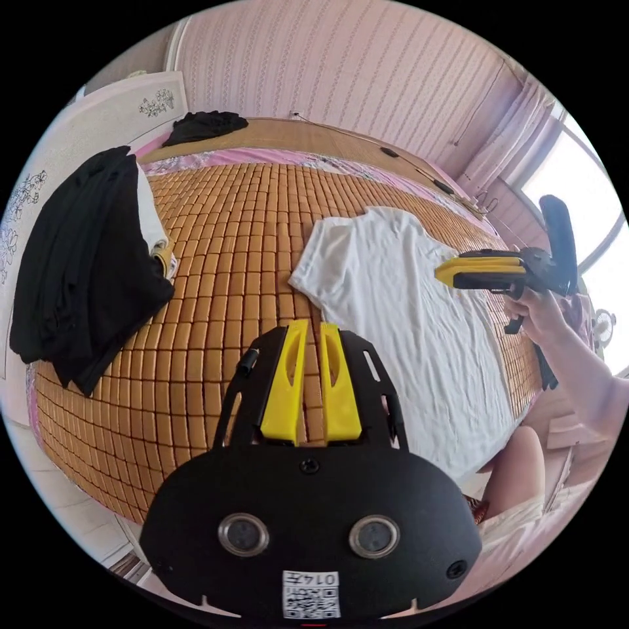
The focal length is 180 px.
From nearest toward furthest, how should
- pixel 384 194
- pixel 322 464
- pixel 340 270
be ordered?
pixel 322 464 → pixel 340 270 → pixel 384 194

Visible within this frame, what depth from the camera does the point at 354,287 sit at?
0.968 feet

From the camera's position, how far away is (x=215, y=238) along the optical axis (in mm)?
276

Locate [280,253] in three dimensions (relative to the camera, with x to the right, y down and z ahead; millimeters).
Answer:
(-63, -111, 291)

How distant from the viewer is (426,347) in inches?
11.13

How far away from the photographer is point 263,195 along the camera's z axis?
13.72 inches

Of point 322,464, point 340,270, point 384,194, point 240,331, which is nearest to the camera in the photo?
point 322,464

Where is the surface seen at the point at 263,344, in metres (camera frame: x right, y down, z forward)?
(-0.029, 0.013, 0.097)

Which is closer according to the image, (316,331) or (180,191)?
(316,331)

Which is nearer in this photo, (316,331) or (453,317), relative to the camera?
(316,331)

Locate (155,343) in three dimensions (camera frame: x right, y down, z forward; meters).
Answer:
(-0.219, 0.031, 0.190)

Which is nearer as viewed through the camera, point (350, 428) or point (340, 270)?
point (350, 428)

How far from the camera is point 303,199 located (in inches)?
14.65

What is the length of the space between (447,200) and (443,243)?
54.7cm

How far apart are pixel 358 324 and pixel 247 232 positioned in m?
0.25

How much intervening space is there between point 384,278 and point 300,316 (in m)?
0.18

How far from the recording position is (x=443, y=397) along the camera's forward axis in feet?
0.83

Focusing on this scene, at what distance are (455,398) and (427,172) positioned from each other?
135.1cm

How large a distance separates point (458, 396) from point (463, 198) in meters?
1.25

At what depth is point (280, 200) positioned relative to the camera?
0.35m

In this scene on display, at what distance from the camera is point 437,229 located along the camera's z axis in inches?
19.16

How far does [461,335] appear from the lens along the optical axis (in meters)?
0.32

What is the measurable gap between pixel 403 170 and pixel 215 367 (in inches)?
44.87
